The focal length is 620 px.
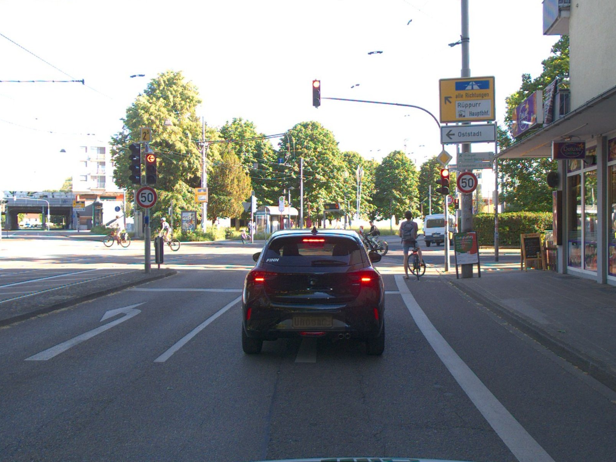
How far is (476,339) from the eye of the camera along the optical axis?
8.30 metres

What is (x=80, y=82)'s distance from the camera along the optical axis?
59.6ft

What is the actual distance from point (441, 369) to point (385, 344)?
2.48 ft

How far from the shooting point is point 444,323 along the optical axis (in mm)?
9590

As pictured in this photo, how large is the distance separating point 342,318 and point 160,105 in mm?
54001

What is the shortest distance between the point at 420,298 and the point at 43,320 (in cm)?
705

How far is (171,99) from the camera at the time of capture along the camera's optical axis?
192 ft

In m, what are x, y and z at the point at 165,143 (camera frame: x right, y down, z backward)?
(-14.52, -8.51, -64.13)

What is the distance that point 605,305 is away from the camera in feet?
33.1

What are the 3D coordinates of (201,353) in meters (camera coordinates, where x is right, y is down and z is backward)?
(-1.26, 1.38, -7.42)

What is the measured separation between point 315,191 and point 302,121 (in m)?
8.64

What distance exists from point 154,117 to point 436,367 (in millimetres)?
53414

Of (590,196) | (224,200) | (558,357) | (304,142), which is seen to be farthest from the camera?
(304,142)

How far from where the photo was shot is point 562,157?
1360cm

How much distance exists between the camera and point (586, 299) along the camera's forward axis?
35.3 feet

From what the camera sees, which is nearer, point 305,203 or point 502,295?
point 502,295

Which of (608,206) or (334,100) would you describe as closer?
(608,206)

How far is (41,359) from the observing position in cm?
705

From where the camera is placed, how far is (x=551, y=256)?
1861 cm

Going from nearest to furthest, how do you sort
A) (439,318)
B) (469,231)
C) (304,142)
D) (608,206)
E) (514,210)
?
(439,318), (608,206), (469,231), (514,210), (304,142)

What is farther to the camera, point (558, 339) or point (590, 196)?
point (590, 196)

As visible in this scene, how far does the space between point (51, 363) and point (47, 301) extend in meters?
4.79

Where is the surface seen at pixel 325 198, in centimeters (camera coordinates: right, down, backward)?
(215, -385, -7610)
